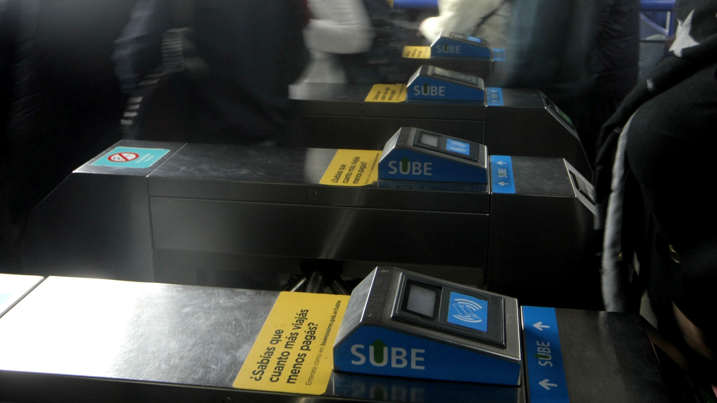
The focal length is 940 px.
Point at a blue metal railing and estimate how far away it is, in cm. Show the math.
Location: (647, 5)
Edges: (393, 0), (672, 8)
Apparent span = sqrt((672 - 393)^2 + (8 - 0)^2) = 279 px
Real span: about 140.8 cm
Depth = focal length * real span / apparent span = 940 * 140.8 / 279 = 474.4 cm
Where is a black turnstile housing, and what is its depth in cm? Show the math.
Location: (309, 223)
Edges: (35, 215), (595, 236)
Apparent span = sqrt((595 - 35)^2 + (236 - 215)^2) = 560 px
Real span: about 138.8 cm
Depth = focal length * real span / apparent span = 940 * 138.8 / 560 = 233.0 cm
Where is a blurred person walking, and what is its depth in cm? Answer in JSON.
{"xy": [56, 57], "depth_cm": 258.2}
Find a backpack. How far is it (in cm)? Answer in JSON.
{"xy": [383, 40], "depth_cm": 319.0}
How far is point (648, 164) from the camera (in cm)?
181.7
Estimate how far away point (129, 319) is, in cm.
182.3
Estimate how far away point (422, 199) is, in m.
2.259
